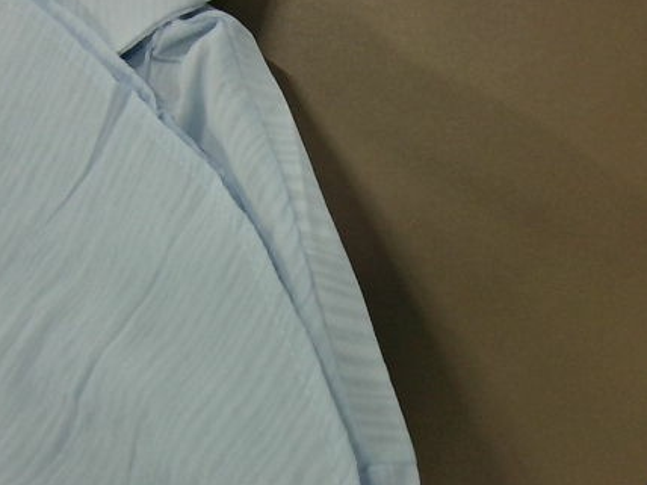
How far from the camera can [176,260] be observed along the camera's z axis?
0.805 feet

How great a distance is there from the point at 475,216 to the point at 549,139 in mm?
34

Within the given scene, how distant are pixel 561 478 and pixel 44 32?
0.806 feet

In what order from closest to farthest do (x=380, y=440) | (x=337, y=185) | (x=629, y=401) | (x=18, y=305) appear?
(x=380, y=440) → (x=629, y=401) → (x=337, y=185) → (x=18, y=305)

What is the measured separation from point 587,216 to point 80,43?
0.193 metres

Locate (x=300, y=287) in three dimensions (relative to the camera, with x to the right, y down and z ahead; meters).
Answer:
(-0.007, 0.014, 0.218)

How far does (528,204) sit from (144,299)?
0.137 metres

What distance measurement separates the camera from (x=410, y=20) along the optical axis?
23.5cm

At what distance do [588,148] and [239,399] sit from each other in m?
0.138

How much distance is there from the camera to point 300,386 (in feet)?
0.721

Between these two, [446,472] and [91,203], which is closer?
[446,472]

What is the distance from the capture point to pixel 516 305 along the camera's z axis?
22.4 centimetres

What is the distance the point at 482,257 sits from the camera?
0.747ft

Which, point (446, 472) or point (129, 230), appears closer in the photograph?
point (446, 472)

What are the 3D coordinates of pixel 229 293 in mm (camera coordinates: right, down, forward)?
(-32, 17, 235)

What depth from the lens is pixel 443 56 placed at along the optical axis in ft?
0.760

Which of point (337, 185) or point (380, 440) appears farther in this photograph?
point (337, 185)

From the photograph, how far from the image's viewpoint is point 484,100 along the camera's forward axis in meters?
0.228

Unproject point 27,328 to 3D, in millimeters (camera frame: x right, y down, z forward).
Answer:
(-113, 33, 269)

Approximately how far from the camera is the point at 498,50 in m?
0.226

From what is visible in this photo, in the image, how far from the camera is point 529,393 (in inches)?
8.78

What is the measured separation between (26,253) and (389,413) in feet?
0.531

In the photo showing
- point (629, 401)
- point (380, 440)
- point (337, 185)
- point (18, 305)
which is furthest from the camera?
point (18, 305)
